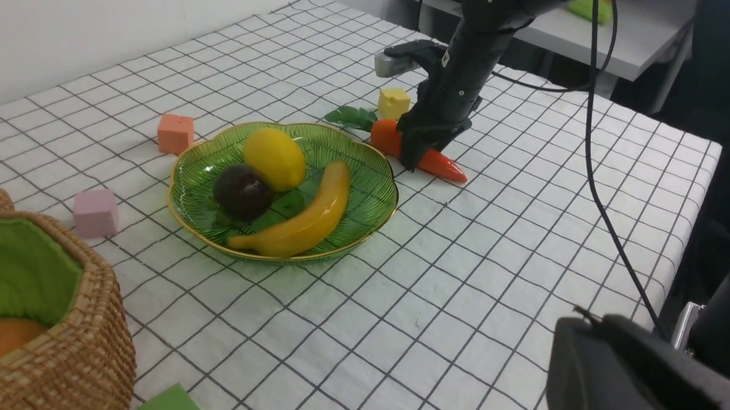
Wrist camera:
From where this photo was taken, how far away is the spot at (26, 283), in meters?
around 0.442 m
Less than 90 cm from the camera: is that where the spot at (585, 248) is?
yes
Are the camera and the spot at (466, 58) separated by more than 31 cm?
yes
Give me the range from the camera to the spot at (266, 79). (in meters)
around 0.890 m
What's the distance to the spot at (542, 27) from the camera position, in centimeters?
around 123.4 cm
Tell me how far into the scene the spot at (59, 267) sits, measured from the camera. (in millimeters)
around 406 mm
